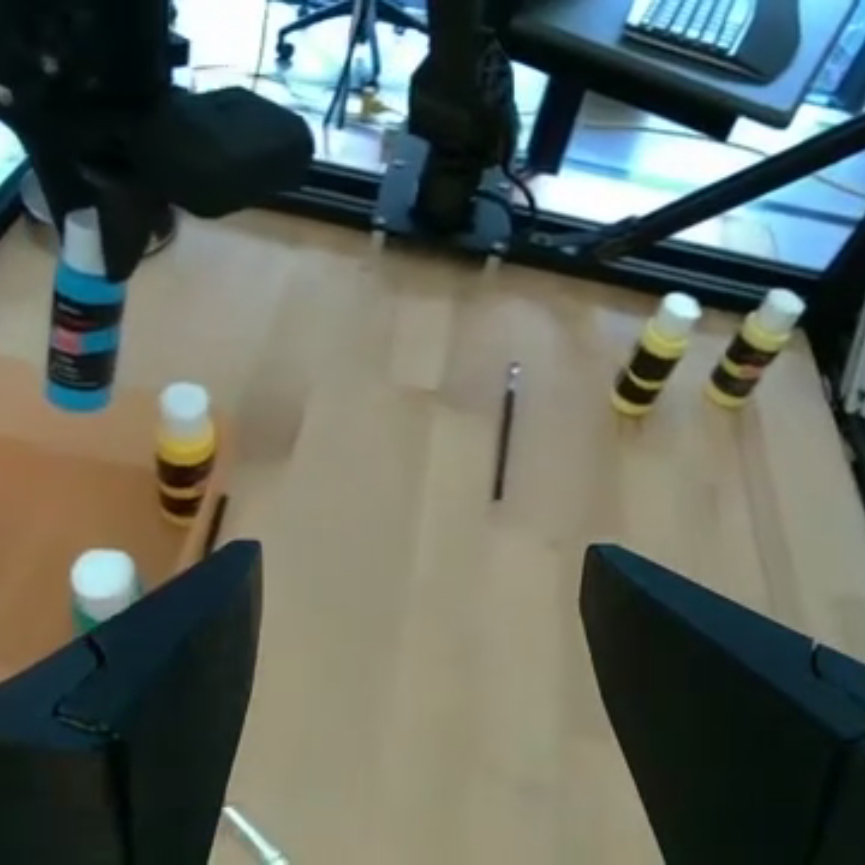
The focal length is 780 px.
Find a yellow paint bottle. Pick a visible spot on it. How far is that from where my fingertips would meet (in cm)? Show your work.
Where the fingertips would meet: at (420, 576), depth ≈ 11.0 cm
Yellow paint bottle: at (664, 337), depth ≈ 55.5 cm
Ahead = object depth − fingertip depth = 55.5 − 11.0 = 44.5 cm
Right of the fingertips ≈ 21.6 cm
Down from the fingertips ≈ -9.3 cm
Total distance = √(ahead² + right² + down²) = √(44.5² + 21.6² + (-9.3)²) = 50.3 cm
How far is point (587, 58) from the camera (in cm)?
93.4
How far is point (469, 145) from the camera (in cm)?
65.8
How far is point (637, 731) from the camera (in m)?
0.089
